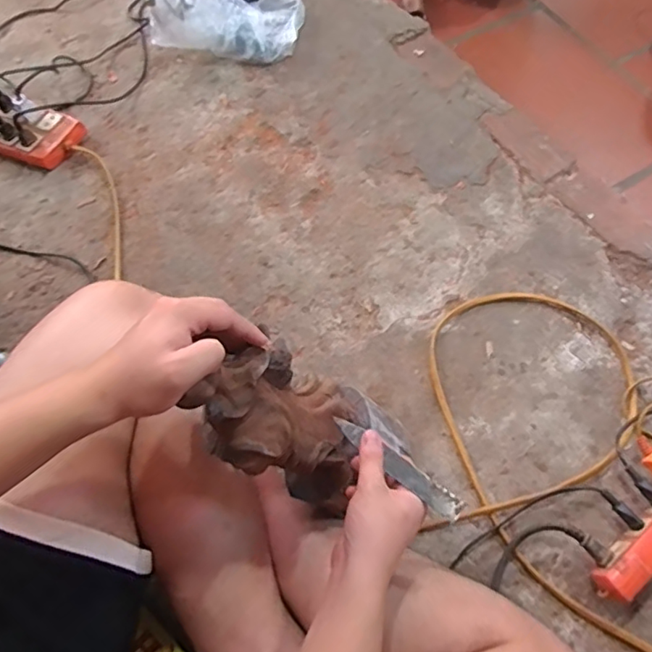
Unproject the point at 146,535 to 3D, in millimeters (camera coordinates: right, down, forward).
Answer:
(-163, 191, 558)

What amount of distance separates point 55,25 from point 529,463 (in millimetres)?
1236

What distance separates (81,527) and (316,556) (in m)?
0.224

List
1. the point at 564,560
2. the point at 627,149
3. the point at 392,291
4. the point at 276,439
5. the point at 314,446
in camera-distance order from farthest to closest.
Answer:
the point at 627,149 → the point at 392,291 → the point at 564,560 → the point at 314,446 → the point at 276,439

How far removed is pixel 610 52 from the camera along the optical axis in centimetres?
103.9

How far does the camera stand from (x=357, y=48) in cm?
100.3

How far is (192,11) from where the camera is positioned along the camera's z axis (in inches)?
37.69

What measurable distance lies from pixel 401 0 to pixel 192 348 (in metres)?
1.026

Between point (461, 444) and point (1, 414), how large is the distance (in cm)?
51.7

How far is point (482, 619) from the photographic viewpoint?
50.0 centimetres

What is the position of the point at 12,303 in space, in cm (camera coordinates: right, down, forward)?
(-45.6, -4.1, 84.9)

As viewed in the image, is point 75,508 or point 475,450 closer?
point 75,508

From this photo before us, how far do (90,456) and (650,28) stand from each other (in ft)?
4.362

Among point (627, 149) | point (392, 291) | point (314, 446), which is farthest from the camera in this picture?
point (627, 149)

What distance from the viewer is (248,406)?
0.462 meters

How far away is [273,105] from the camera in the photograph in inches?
38.76

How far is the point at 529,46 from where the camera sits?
1.064 m

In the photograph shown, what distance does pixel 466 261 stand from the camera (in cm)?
81.8

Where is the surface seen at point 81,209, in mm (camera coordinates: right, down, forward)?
(-398, -198, 916)

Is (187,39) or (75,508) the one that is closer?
(75,508)

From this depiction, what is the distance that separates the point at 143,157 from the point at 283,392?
2.072 feet

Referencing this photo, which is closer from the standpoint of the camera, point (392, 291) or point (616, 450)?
point (616, 450)

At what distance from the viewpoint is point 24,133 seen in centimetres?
92.7
